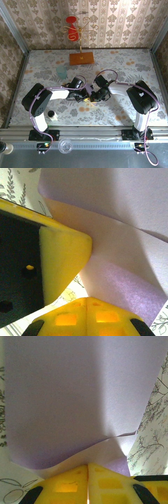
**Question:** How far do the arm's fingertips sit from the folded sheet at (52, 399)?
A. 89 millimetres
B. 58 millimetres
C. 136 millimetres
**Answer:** B. 58 millimetres

